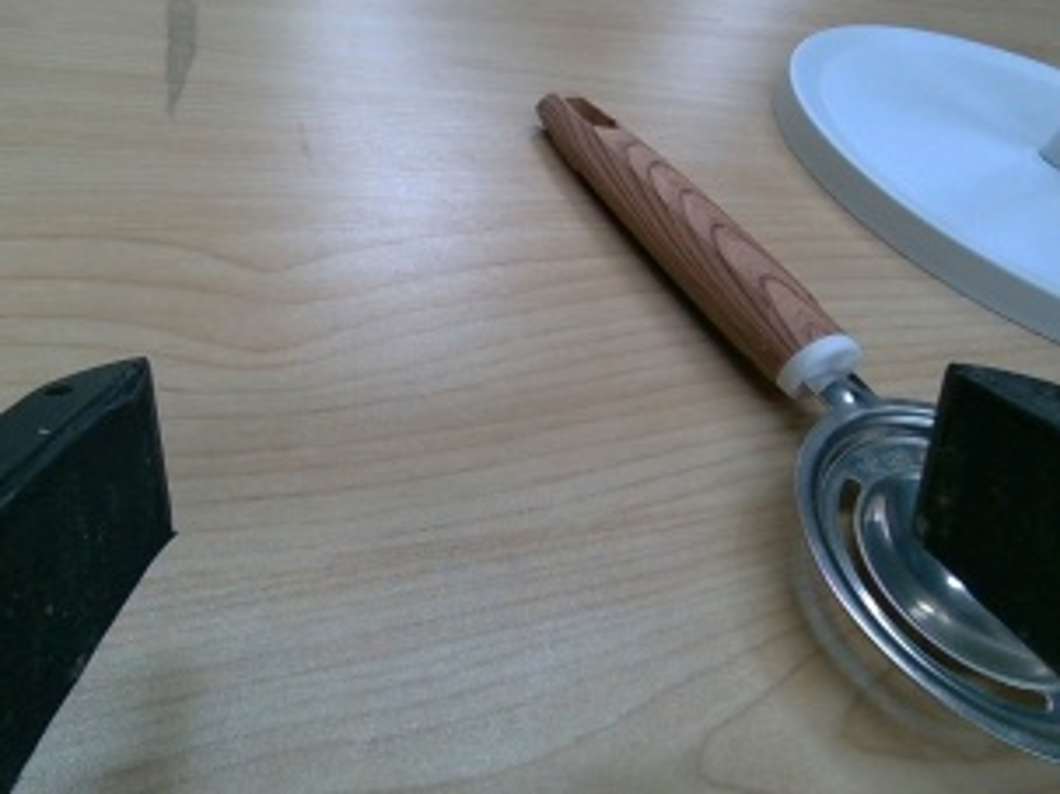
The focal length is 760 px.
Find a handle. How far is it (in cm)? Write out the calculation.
Pixel: (743, 288)
Edge pixels: (665, 268), (722, 211)
Span in the image = sqrt((722 - 665)^2 + (268 - 211)^2) = 81 px
Actual span ≈ 2.0 cm
Distance = focal length * actual span / span in the image = 760 * 2.0 / 81 = 18.8 cm
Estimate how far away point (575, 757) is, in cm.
11.2
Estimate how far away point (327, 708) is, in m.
0.111
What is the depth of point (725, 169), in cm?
24.2
